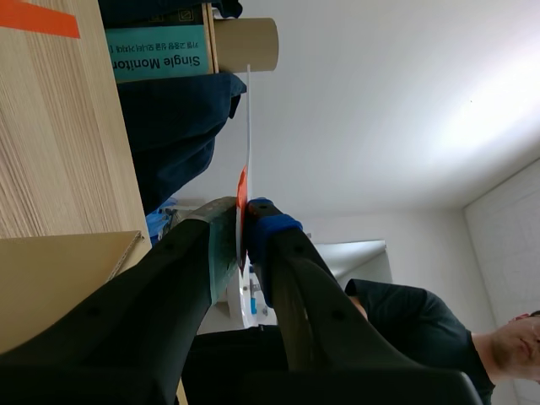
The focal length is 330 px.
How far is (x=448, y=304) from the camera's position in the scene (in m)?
2.292

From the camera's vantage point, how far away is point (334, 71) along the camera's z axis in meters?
1.115

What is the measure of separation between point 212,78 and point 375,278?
2.505 m

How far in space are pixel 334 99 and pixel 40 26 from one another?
110.5cm

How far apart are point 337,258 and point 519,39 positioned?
2017mm

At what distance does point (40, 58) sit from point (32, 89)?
30 mm

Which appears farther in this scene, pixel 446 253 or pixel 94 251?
pixel 446 253

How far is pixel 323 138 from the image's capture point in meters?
1.510

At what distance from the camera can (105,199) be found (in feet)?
1.128

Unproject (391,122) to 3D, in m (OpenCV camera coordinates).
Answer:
(0.500, -0.333, 1.409)

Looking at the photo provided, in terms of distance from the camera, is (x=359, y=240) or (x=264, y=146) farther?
(x=359, y=240)

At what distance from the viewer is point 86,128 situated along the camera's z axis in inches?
12.41

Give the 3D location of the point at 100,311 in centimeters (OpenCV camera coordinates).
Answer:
(-3.4, 2.1, 6.3)

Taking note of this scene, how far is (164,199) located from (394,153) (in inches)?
53.29

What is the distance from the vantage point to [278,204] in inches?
87.93

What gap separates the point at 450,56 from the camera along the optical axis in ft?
3.515

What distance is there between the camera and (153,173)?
0.534 metres

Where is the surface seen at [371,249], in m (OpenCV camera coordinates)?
(0.745, 0.377, 2.550)

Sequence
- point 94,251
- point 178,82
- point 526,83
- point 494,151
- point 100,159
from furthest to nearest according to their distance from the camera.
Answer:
point 494,151 → point 526,83 → point 178,82 → point 100,159 → point 94,251

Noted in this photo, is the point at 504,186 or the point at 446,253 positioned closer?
the point at 504,186

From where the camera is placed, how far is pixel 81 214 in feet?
0.975

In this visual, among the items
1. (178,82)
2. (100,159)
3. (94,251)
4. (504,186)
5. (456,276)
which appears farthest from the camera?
(456,276)

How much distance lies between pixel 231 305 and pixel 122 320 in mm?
2142
